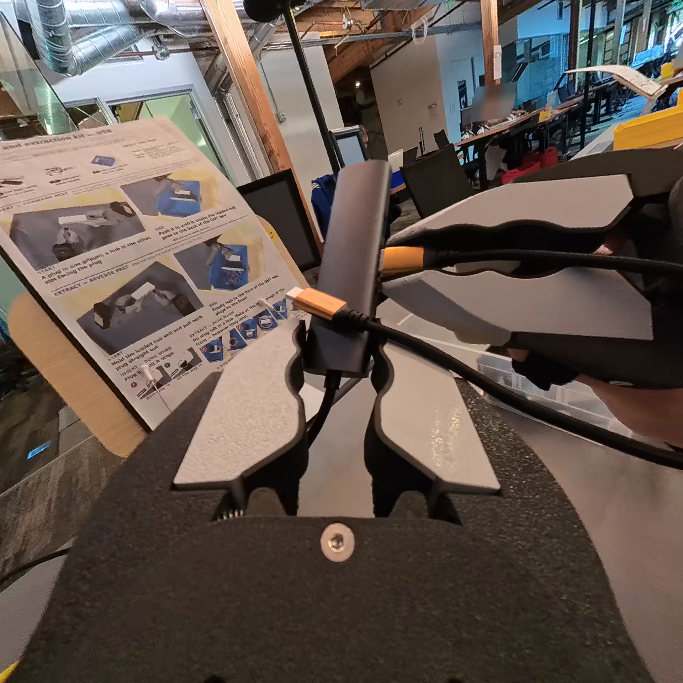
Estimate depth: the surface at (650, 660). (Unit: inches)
7.7 in
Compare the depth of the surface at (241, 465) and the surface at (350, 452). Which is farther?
the surface at (350, 452)
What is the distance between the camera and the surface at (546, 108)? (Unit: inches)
162.1 in
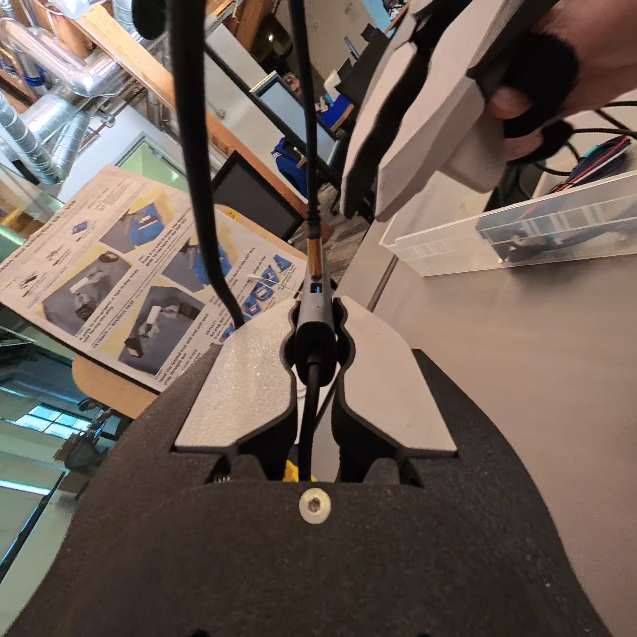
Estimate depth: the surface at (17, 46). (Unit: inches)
82.6 in
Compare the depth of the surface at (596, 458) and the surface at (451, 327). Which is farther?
the surface at (451, 327)
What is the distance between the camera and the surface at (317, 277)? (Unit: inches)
5.1 in
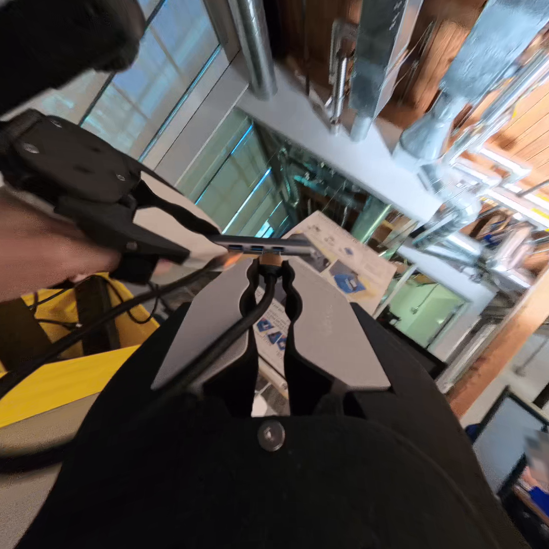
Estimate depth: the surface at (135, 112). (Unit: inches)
103.3 in
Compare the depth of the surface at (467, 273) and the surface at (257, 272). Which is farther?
the surface at (467, 273)
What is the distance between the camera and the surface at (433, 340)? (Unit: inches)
145.4 in
